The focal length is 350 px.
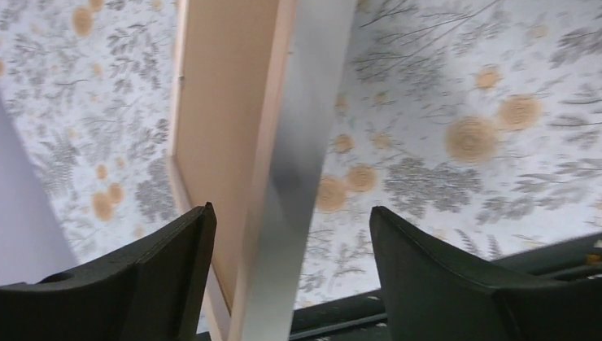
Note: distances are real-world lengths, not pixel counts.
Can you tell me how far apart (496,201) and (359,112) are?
0.146 meters

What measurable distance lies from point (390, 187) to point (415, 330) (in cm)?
25.9

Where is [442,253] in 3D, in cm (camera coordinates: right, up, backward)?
(3.6, -2.1, -9.0)

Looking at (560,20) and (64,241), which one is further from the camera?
(64,241)

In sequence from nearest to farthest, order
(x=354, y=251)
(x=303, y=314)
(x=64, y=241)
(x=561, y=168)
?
(x=561, y=168) < (x=354, y=251) < (x=303, y=314) < (x=64, y=241)

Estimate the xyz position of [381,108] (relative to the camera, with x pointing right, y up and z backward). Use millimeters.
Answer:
(76, 59, -333)

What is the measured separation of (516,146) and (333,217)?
0.182 m

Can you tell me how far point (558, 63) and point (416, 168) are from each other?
0.138 meters

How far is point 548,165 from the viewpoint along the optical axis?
289mm

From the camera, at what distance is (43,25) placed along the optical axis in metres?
0.500

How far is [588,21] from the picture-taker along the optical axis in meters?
0.260

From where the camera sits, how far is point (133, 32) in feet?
1.428

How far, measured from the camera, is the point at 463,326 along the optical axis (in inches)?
2.61

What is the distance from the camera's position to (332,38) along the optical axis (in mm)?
103

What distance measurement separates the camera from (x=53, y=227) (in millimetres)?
596

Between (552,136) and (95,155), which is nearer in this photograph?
(552,136)

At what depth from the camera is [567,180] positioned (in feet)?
0.936

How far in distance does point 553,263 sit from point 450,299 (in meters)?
0.301

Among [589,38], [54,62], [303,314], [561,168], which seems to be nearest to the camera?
[589,38]

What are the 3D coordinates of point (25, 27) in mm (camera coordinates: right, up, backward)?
(-417, 217, -517)

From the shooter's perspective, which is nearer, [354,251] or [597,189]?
[597,189]

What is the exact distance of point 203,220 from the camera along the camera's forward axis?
0.418ft

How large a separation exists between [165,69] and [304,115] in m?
0.374
